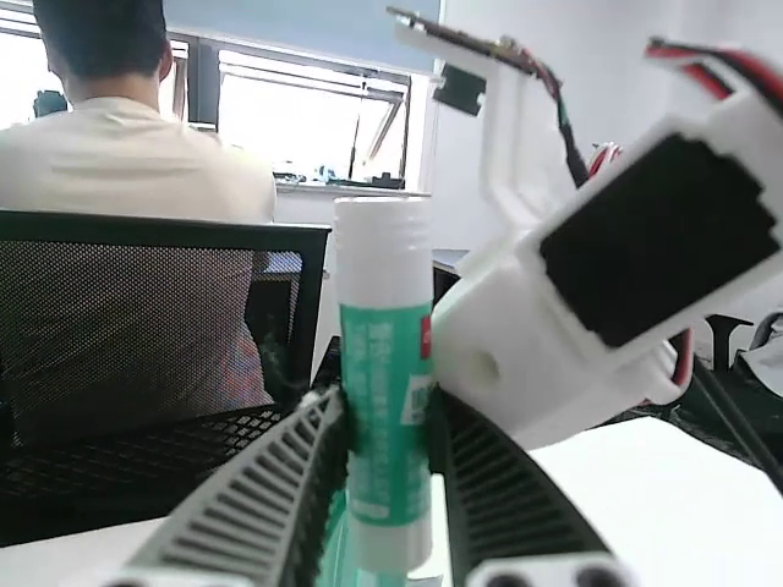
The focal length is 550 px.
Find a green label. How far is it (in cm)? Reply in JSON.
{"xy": [387, 366], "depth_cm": 11.5}
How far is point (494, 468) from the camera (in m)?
0.097
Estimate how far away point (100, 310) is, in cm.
60.8
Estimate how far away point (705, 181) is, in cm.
10.3
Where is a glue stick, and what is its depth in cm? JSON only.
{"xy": [382, 232], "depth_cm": 10.9}
